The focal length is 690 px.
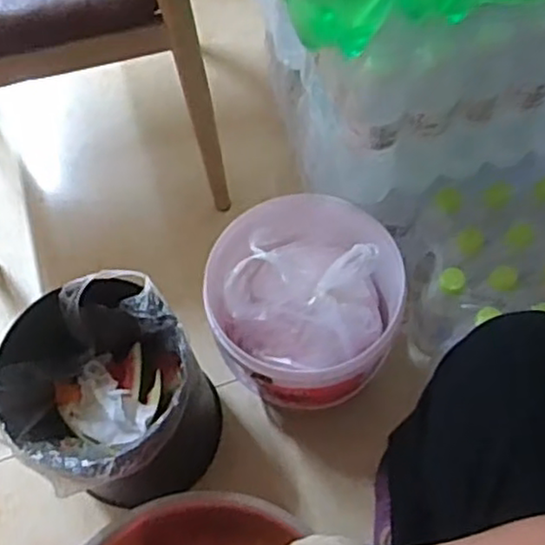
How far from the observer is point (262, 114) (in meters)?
1.268

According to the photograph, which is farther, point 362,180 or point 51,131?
point 51,131

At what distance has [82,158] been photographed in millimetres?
1207

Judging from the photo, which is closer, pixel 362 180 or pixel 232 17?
pixel 362 180

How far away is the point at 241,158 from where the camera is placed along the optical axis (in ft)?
4.275

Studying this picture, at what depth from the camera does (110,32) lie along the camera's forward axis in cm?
79.6

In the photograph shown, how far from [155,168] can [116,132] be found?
11.6cm

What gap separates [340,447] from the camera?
3.132ft

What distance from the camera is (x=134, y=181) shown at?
3.866 ft

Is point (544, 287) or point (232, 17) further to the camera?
point (232, 17)

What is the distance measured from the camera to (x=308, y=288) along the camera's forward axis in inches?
32.01

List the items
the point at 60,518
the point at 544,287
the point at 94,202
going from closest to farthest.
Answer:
1. the point at 544,287
2. the point at 60,518
3. the point at 94,202

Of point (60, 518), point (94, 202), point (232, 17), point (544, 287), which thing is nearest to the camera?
point (544, 287)

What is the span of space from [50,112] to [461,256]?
2.627ft

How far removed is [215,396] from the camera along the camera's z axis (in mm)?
965

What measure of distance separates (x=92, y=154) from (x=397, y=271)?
63.8cm

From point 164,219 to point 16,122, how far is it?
0.335 metres

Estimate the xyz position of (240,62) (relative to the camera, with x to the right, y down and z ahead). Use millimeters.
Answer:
(-59, -397, 1319)

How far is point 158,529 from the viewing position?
840 millimetres

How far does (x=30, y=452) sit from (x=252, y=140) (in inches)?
29.48

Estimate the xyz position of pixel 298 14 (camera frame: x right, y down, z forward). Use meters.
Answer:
(0.025, -0.239, 0.646)

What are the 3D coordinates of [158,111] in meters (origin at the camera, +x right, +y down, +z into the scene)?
(-0.203, -0.287, 1.250)

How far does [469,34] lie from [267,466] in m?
0.588
